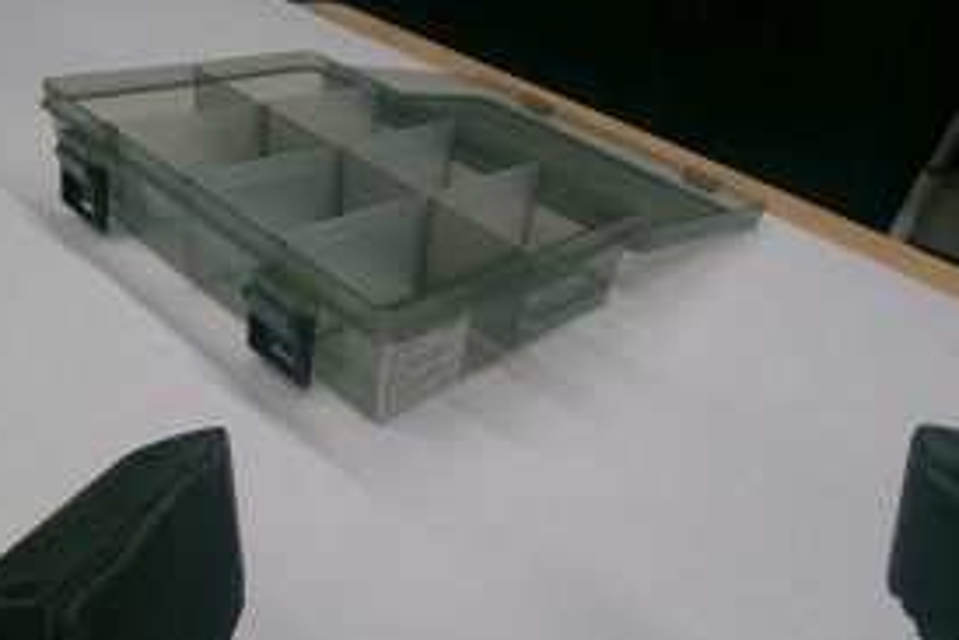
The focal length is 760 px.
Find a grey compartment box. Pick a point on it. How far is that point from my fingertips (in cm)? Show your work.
Where the fingertips would meet: at (555, 456), depth ~ 11.2 cm
Grey compartment box: at (390, 211), depth ~ 25.8 cm
Forward = object depth - fingertip depth = 25.8 - 11.2 = 14.6 cm
Right of the fingertips ~ -4.5 cm
Down from the fingertips ~ -7.5 cm
Distance = sqrt(forward**2 + right**2 + down**2) = sqrt(14.6**2 + (-4.5)**2 + (-7.5)**2) = 17.0 cm
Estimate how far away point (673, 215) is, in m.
0.39
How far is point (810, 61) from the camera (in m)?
1.60
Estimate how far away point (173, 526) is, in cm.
7.5
